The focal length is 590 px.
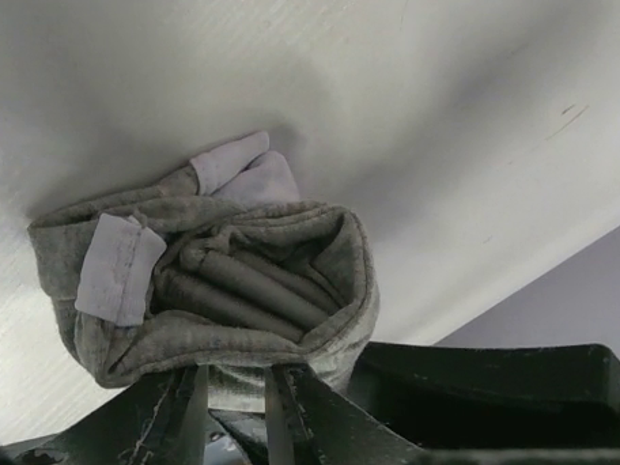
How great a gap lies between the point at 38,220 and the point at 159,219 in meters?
0.027

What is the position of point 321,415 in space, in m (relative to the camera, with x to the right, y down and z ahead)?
(0.002, 0.027, 0.085)

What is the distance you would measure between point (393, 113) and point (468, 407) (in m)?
0.098

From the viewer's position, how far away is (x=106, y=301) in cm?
12.3

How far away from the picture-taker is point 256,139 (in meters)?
0.141

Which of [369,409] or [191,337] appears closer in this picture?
[191,337]

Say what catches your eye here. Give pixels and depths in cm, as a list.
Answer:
- grey underwear [212,284]: 13.8 cm

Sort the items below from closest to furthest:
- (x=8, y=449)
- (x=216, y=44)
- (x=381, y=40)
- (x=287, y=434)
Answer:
(x=287, y=434) → (x=216, y=44) → (x=381, y=40) → (x=8, y=449)

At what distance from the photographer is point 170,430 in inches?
3.06

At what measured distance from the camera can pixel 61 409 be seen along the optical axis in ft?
0.727

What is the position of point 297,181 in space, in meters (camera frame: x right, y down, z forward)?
(-0.004, -0.014, 0.170)

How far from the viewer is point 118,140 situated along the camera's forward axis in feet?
0.384

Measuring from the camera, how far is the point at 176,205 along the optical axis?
0.446 ft

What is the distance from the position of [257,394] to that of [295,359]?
0.028m

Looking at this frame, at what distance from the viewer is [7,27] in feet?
0.279

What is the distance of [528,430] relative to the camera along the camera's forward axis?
187 millimetres

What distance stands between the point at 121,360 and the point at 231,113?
60 millimetres

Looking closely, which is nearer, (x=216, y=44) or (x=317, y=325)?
(x=216, y=44)
